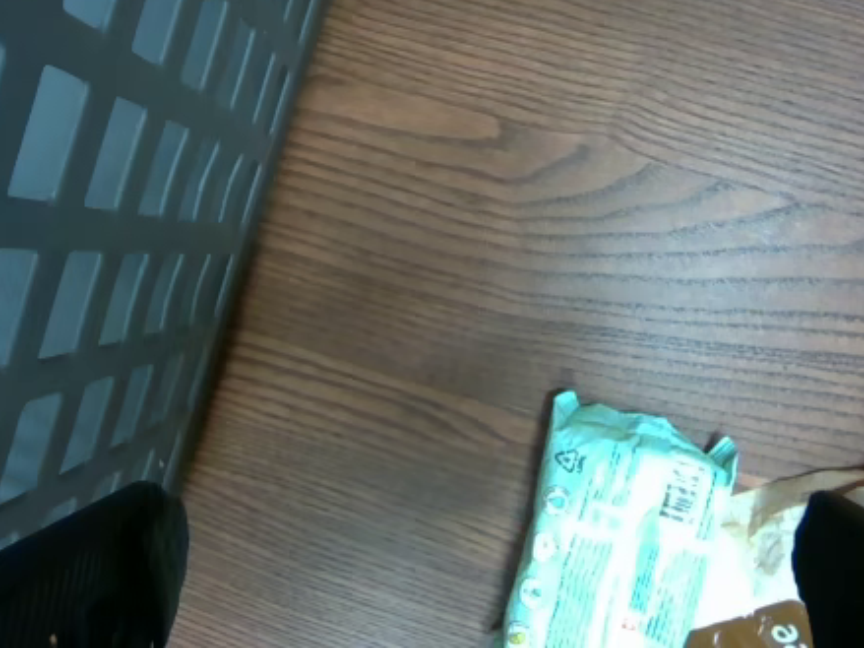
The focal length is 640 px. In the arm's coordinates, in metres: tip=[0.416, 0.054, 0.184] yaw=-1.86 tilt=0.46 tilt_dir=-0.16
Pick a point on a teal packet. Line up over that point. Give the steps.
Teal packet: at (632, 493)
Spot straight below the gripper: (505, 372)
Gap right in the image ≈ 0.053 m
Gap up in the image ≈ -0.046 m
Image right, in the arm's axes = (cos(yaw), sin(yaw)) = (cos(-1.86), sin(-1.86)) = (-0.285, -0.958)
Image up, in the arm's axes = (-sin(yaw), cos(yaw)) = (0.958, -0.285)
Move = gap right · image right + gap up · image up = 0.053 · (-0.285, -0.958) + (-0.046) · (0.958, -0.285) = (-0.059, -0.038) m
Goal = tip + move = (0.416, 0.054) + (-0.059, -0.038) = (0.357, 0.016) m
Length of the move = √((-0.059)² + (-0.038)²) = 0.070 m
Lined up already (within 0.02 m)? 0.070 ≥ 0.02, so no
